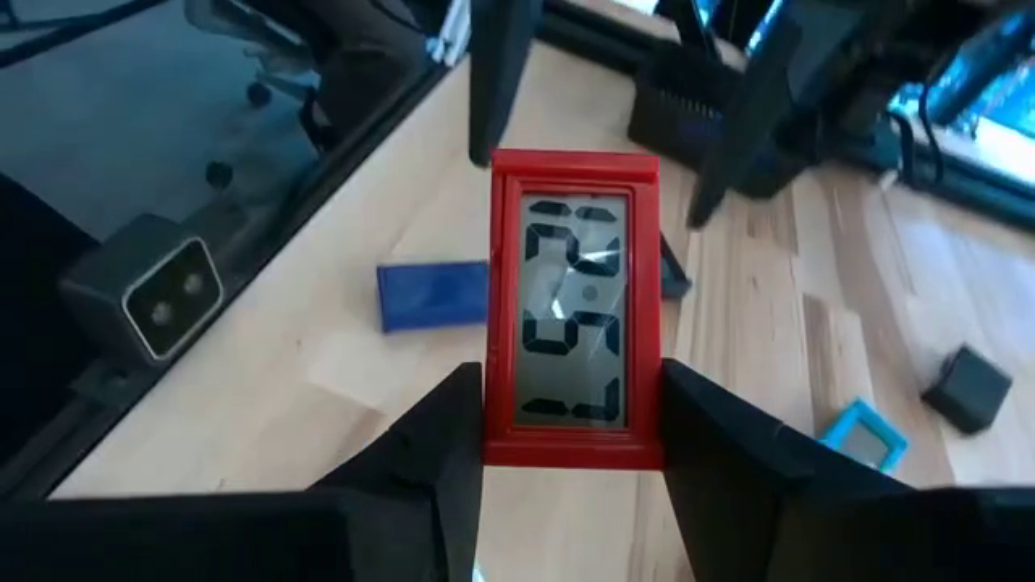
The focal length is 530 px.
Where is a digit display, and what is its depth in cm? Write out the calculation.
Location: (573, 272)
Edge pixels: (570, 425), (572, 196)
Size in the image = sqrt((572 - 570)^2 + (425 - 196)^2) = 229 px
Real size: about 4.6 cm
Distance = focal length * real size / size in the image = 530 * 4.6 / 229 = 10.6 cm
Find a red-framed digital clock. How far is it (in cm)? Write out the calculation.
Location: (573, 356)
Edge pixels: (572, 465), (581, 152)
Size in the image = sqrt((581 - 572)^2 + (465 - 152)^2) = 313 px
Real size: about 6.1 cm
Distance = focal length * real size / size in the image = 530 * 6.1 / 313 = 10.3 cm
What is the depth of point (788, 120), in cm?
47.6
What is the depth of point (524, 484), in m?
0.240
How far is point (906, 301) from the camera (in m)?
0.402
